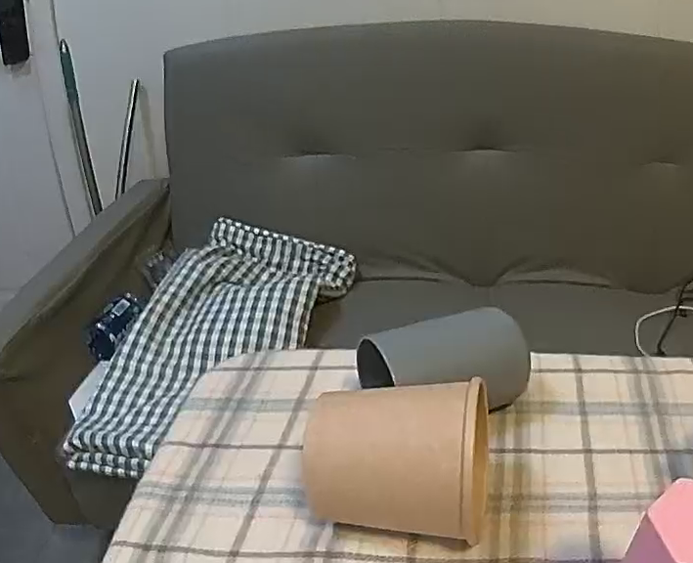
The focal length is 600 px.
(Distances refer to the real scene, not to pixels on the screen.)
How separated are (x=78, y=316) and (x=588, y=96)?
0.884 meters

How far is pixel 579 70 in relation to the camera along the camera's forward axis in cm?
89.9

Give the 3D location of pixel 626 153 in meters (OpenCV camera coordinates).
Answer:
(0.453, -0.231, 0.917)

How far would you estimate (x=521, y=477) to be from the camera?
347 mm

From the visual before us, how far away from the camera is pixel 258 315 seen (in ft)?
2.840

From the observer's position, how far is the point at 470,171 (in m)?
0.985

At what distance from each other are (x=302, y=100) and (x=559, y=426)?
788 mm

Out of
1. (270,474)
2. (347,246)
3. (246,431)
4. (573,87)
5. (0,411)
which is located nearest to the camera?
(270,474)

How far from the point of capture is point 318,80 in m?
1.002

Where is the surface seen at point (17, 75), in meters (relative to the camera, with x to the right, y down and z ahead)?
(-0.768, -0.516, 1.204)

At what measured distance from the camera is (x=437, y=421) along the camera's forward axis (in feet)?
0.925

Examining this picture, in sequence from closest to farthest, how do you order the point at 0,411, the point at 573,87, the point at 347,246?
the point at 0,411 < the point at 573,87 < the point at 347,246

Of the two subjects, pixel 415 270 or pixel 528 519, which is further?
pixel 415 270

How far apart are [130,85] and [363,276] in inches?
25.22

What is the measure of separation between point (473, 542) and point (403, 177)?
798 millimetres

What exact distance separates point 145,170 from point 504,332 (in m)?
1.043

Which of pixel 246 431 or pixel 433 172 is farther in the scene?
pixel 433 172

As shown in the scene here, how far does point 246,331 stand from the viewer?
846 millimetres

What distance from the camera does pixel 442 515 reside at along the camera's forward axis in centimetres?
27.2

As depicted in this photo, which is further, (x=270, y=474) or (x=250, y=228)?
(x=250, y=228)

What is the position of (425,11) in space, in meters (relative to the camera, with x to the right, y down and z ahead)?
(0.126, -0.494, 1.006)

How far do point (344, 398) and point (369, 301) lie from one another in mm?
675

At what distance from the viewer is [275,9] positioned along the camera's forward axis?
3.444 ft
